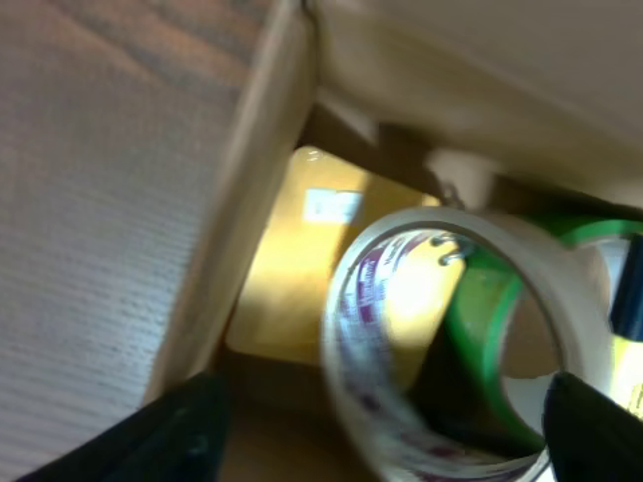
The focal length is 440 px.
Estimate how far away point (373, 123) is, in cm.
17.3
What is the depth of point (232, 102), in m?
0.164
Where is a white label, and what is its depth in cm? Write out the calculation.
Pixel: (330, 205)
Edge pixels: (304, 204), (357, 208)
Size in pixels = sqrt((357 - 304)^2 + (208 - 204)^2) = 53 px
Physical size ≈ 2.1 cm
Distance from the camera = focal length * physical size / size in pixels = 440 * 2.1 / 53 = 17.4 cm
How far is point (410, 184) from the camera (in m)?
0.180
